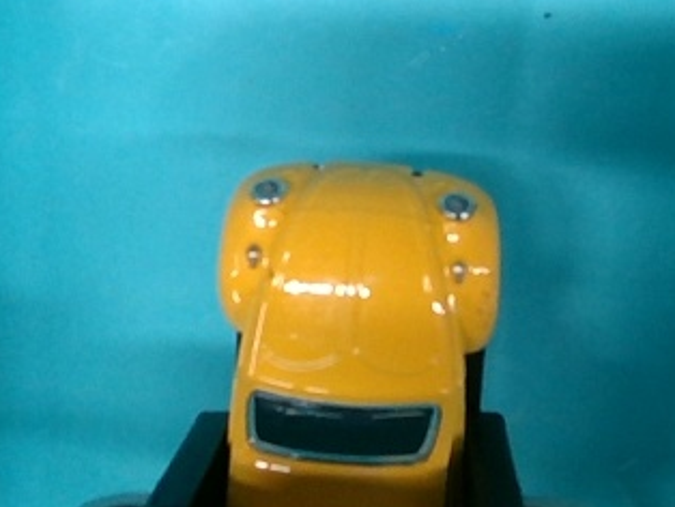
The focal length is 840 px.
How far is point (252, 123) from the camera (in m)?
0.190
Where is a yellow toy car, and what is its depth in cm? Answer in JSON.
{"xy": [357, 267], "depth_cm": 14.1}
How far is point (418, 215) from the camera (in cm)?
14.9
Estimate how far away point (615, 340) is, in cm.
19.7
